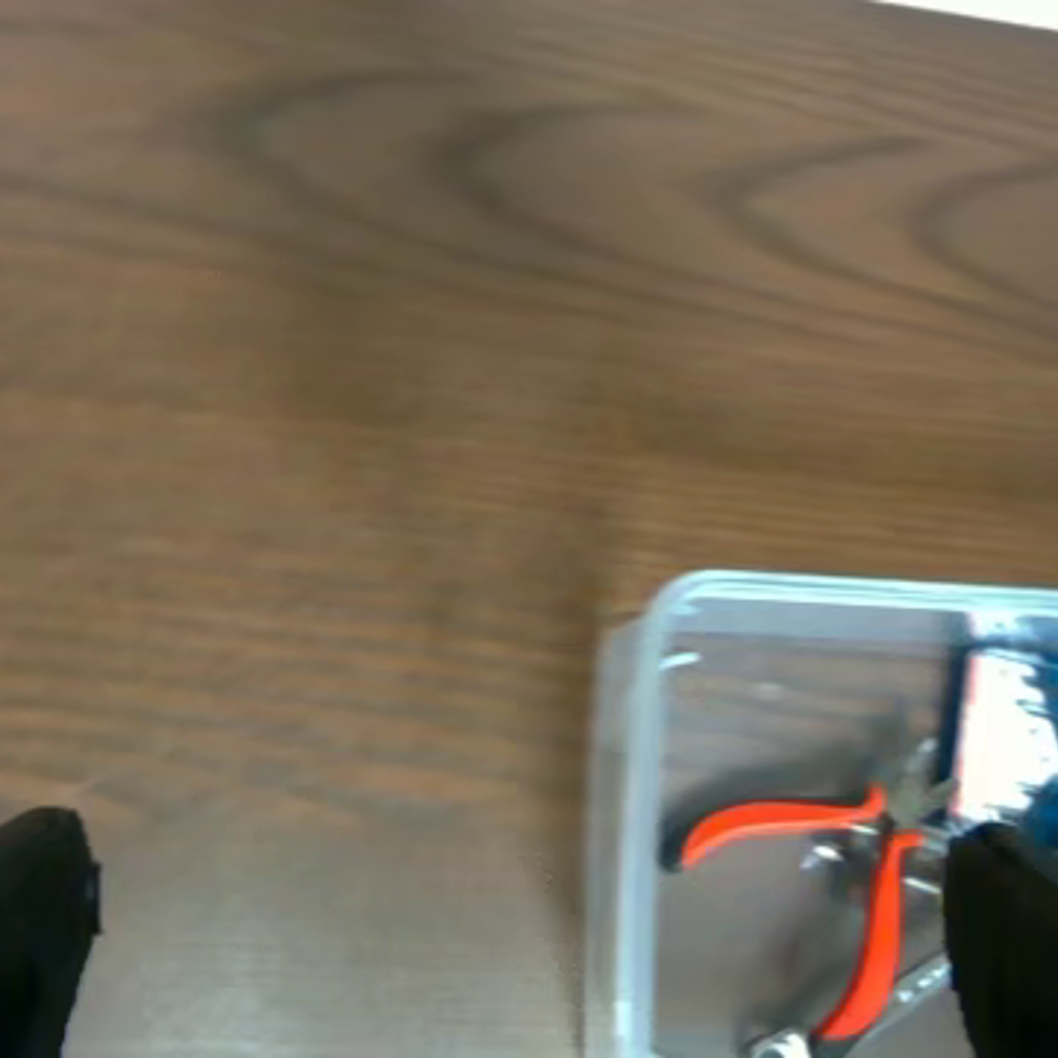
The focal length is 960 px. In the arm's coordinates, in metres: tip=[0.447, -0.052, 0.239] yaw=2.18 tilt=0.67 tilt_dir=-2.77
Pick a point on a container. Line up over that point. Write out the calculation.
Container: at (774, 680)
Spot straight below the gripper: (385, 760)
Offset right in the picture ≈ 0.144 m
Offset up in the picture ≈ 0.030 m
Picture right, in the arm's axes = (cos(yaw), sin(yaw)) = (cos(2.18), sin(2.18)) = (-0.572, 0.820)
Picture up, in the arm's axes = (-sin(yaw), cos(yaw)) = (-0.820, -0.572)
Move = offset right * picture right + offset up * picture up = 0.144 * (-0.572, 0.820) + 0.030 * (-0.820, -0.572) = (-0.107, 0.101) m
New position = tip + move = (0.447, -0.052) + (-0.107, 0.101) = (0.340, 0.049) m
Length of the move = sqrt((-0.107)^2 + 0.101^2) = 0.147 m
Already lined up (within 0.02 m)? 0.147 >= 0.02, so no
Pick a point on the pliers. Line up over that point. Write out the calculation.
Pliers: at (900, 803)
Spot straight below the gripper: (385, 760)
Offset right in the picture ≈ 0.181 m
Offset up in the picture ≈ -0.014 m
Picture right, in the arm's axes = (cos(yaw), sin(yaw)) = (cos(2.18), sin(2.18)) = (-0.572, 0.820)
Picture up, in the arm's axes = (-sin(yaw), cos(yaw)) = (-0.820, -0.572)
Move = offset right * picture right + offset up * picture up = 0.181 * (-0.572, 0.820) + (-0.014) * (-0.820, -0.572) = (-0.092, 0.156) m
New position = tip + move = (0.447, -0.052) + (-0.092, 0.156) = (0.355, 0.104) m
Length of the move = sqrt((-0.092)^2 + 0.156^2) = 0.181 m
Already lined up (within 0.02 m)? 0.181 >= 0.02, so no
